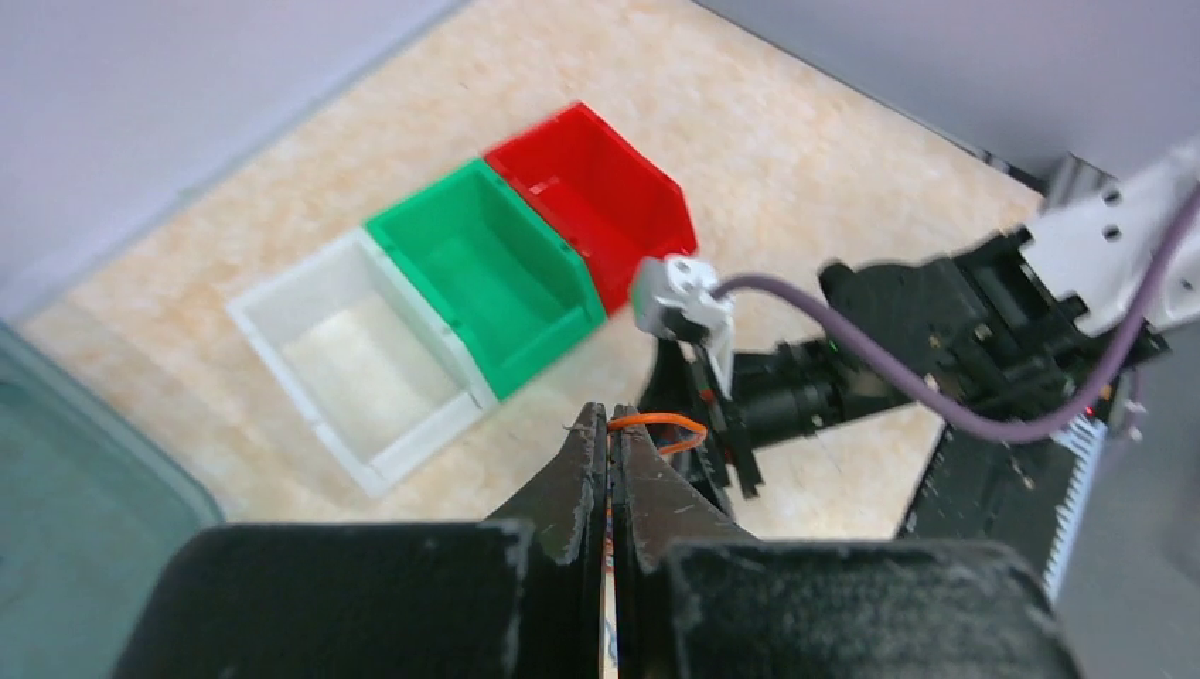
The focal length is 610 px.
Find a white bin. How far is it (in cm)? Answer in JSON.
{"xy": [355, 345], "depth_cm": 53.8}
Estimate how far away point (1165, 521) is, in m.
0.546
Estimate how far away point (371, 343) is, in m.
0.540
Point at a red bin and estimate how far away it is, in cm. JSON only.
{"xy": [606, 198], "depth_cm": 61.8}
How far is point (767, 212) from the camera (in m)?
0.656
